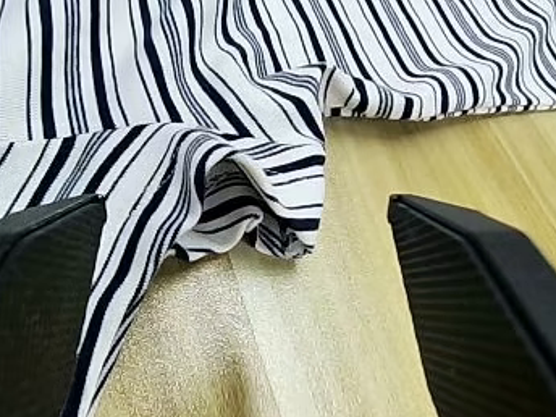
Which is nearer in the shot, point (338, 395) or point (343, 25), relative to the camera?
point (338, 395)

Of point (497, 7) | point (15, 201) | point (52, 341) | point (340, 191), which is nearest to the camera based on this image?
point (52, 341)

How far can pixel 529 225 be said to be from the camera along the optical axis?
0.609ft

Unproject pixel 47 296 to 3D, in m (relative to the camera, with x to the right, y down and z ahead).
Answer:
(-0.036, 0.014, 0.077)

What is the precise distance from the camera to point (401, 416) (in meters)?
0.140

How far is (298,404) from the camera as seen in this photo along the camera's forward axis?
0.134 m

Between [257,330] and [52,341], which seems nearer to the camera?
[52,341]

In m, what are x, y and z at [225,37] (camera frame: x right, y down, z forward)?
(-0.020, -0.066, 0.184)

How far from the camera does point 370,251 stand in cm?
16.1

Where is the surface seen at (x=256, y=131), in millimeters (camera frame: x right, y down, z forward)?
(-7, -25, 159)

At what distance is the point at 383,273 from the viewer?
15.9cm

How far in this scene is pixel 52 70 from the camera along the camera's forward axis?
0.512 ft

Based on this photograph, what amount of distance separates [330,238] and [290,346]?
0.122 feet

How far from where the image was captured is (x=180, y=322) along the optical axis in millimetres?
134

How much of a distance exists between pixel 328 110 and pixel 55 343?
0.127m

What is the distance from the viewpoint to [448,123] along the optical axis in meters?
0.199

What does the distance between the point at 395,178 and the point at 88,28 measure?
12.2 cm

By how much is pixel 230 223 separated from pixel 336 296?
0.129ft

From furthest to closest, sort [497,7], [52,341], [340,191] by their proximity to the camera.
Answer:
[497,7] → [340,191] → [52,341]

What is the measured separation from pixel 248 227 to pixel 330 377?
1.85 inches

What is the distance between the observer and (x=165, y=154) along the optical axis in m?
0.138

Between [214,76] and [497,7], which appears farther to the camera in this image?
[497,7]

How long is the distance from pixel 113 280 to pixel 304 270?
57 millimetres
